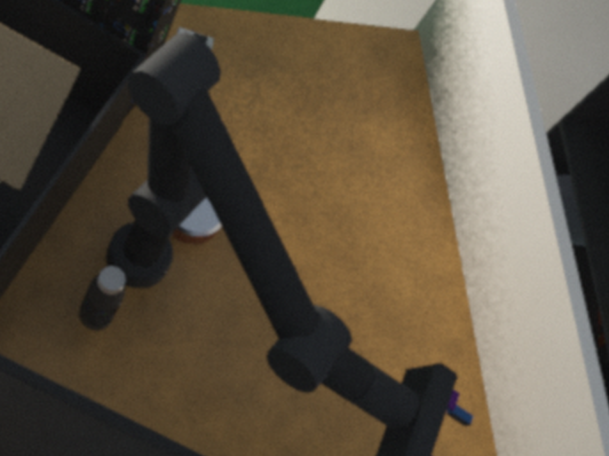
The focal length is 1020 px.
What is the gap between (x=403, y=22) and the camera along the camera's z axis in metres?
2.512

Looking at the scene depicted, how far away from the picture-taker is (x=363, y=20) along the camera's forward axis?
247.0 centimetres

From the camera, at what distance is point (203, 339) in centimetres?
130.5

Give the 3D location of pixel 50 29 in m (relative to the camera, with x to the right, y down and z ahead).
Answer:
(-0.321, -0.251, 1.289)

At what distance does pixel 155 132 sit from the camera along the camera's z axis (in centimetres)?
104.7

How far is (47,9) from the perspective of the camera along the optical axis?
1261mm

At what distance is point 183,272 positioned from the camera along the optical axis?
4.386 ft

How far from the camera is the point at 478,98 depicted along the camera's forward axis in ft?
4.846

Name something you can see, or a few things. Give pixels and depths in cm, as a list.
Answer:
- bottle [102,298]: 118.1 cm

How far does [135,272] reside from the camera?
127.5cm
